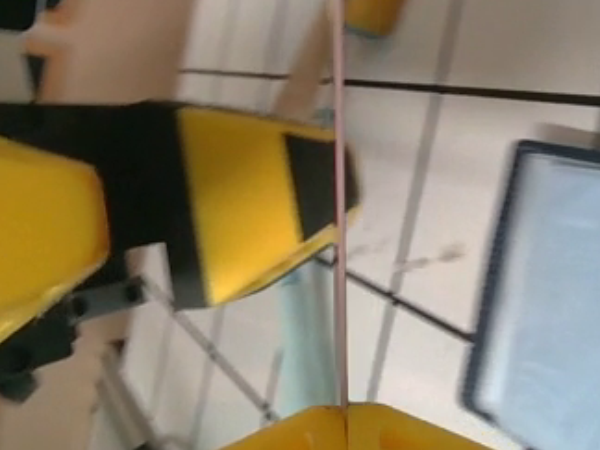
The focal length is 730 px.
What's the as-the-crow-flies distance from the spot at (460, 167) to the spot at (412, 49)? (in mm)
76 mm.

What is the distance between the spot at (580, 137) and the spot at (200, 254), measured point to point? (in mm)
143 mm.

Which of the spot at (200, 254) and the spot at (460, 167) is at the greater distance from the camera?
The spot at (460, 167).

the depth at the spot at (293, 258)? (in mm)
197 mm.

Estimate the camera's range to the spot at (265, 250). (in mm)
195 mm.

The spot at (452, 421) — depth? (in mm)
299 mm.

